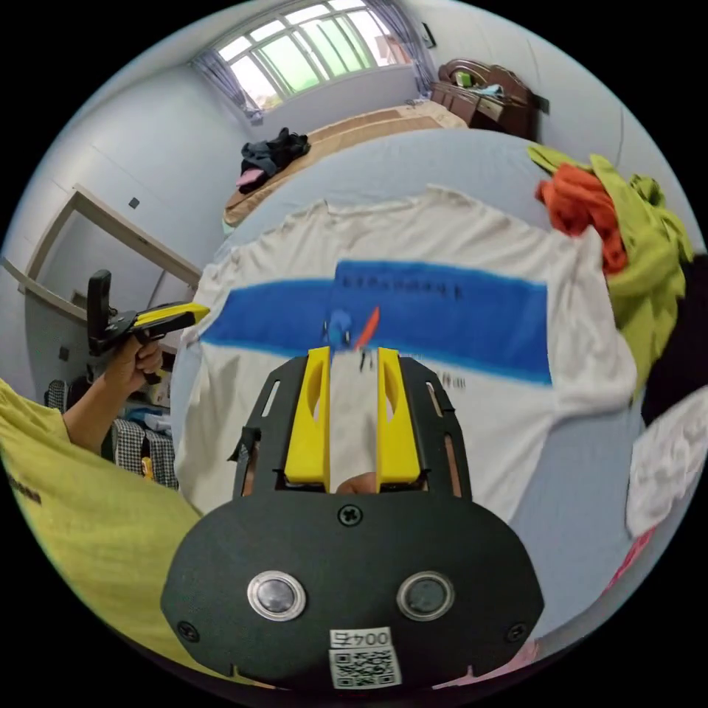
Query: Which one is less deep in the scene, the point at x=486, y=226 or the point at x=215, y=291?
A) the point at x=215, y=291
B) the point at x=486, y=226
Result: B) the point at x=486, y=226
Query: How much further from the lens than the point at x=521, y=486 is the point at x=231, y=227?
A) 153.0 centimeters
B) 225.4 centimeters
Result: A) 153.0 centimeters
Query: How long would a straight line from the point at x=496, y=504 to the point at x=486, y=226 be?
A) 82.0 centimeters
B) 39.3 centimeters
Result: B) 39.3 centimeters
Query: What's the straight distance from the point at x=398, y=203 over to the point at x=231, y=227?
A) 154.7 centimeters
B) 107.0 centimeters
C) 223.7 centimeters
D) 74.0 centimeters
Result: C) 223.7 centimeters
Query: closest to cam between the point at x=236, y=224 and the point at x=398, y=203?
A) the point at x=236, y=224
B) the point at x=398, y=203
Result: B) the point at x=398, y=203
Query: What's the distance between the point at x=521, y=486 and the point at x=215, y=291?
A) 306.7 centimeters
B) 72.1 centimeters
C) 148.7 centimeters
D) 35.0 centimeters
Result: B) 72.1 centimeters
Query: I need to know if the point at x=496, y=504 is closer than 7 centimeters to the camera.
A) Yes
B) No
Result: B) No
